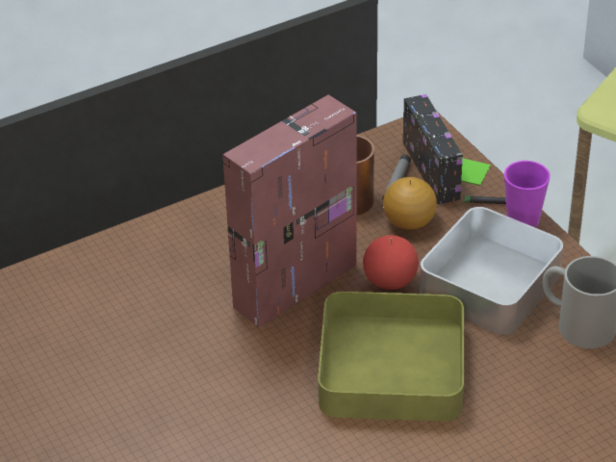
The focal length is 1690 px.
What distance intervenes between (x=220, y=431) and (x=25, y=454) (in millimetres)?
265

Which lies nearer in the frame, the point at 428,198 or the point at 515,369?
the point at 515,369

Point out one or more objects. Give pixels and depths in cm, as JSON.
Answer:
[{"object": "bin", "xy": [492, 268], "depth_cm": 253.0}, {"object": "tile", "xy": [474, 171], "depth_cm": 270.2}]

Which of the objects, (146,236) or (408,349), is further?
(146,236)

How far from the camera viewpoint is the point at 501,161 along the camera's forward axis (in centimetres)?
413.3

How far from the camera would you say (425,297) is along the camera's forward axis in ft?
7.951

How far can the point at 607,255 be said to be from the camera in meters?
3.869

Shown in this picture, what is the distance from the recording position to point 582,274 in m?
2.415

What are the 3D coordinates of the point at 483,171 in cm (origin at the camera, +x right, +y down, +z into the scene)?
(28.1, -9.5, 270.2)

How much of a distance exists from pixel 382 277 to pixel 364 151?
25.3cm

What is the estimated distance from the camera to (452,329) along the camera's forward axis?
243.3 cm

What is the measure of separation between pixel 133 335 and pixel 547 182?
66.0cm

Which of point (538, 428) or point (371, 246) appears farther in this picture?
point (371, 246)

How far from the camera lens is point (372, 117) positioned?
3.063 m

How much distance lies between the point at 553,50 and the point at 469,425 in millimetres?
2346

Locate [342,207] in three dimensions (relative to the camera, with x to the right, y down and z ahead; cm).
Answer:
(5.0, -3.4, 244.3)

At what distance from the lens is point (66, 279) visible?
8.311ft

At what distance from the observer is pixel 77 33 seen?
458.2 cm
